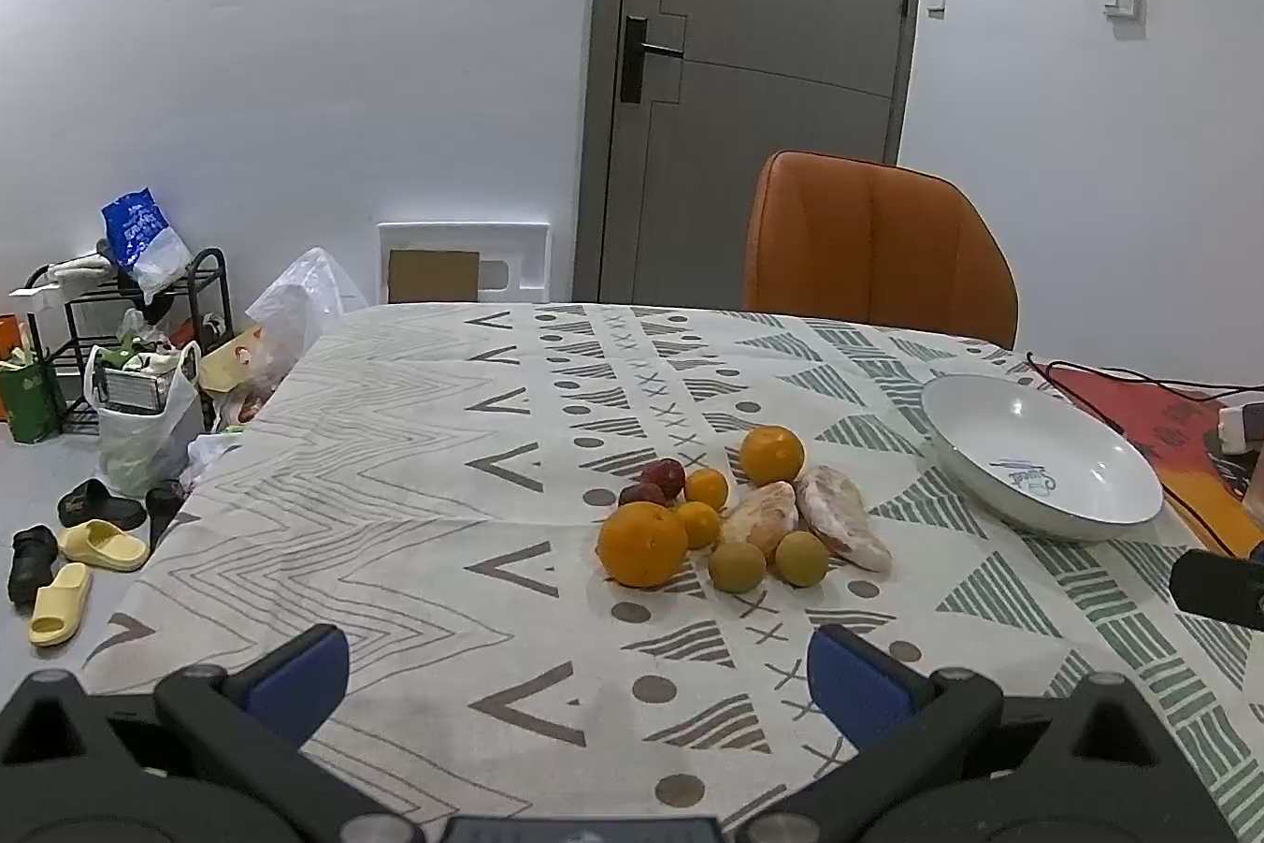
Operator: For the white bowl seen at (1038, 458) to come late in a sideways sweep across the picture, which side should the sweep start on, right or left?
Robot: left
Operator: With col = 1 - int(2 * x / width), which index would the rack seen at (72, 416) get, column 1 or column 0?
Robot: column 1
